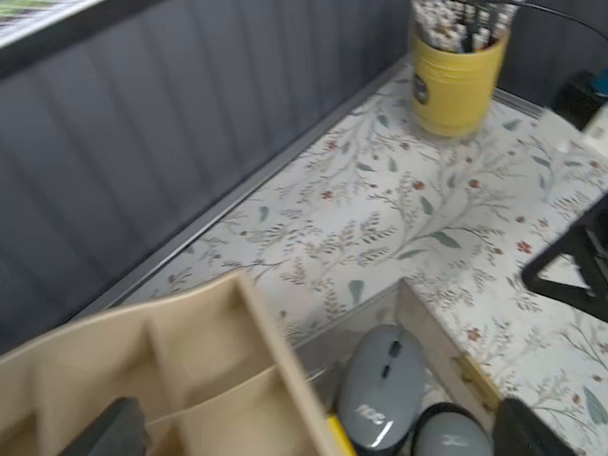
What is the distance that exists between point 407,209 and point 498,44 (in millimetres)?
221

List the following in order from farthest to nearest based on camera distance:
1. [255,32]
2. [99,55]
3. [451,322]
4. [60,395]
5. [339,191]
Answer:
[339,191] > [255,32] > [451,322] > [99,55] > [60,395]

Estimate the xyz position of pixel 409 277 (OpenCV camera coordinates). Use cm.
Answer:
(12.5, 5.2, 52.3)

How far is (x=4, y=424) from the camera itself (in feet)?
0.768

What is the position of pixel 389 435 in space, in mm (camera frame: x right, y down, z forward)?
(62, 136, 331)

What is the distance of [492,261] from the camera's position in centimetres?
52.1

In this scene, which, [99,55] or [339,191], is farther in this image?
[339,191]

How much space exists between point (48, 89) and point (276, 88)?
11.61 inches

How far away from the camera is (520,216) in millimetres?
548

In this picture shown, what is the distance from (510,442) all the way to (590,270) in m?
0.240

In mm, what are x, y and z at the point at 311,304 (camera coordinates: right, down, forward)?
(9, 79, 519)

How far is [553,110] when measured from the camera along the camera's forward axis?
0.297 metres

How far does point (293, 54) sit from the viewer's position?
0.598 meters

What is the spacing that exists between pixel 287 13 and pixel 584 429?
53.5 centimetres

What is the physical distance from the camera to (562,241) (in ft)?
0.981

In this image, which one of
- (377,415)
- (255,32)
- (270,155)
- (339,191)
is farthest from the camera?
(270,155)

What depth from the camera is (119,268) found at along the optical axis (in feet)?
1.917

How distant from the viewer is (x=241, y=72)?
21.69 inches

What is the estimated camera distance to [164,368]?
0.771 ft

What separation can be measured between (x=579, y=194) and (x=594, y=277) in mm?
331

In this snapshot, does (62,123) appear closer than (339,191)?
Yes

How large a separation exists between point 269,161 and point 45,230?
1.045 ft

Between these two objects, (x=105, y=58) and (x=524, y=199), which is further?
(x=524, y=199)
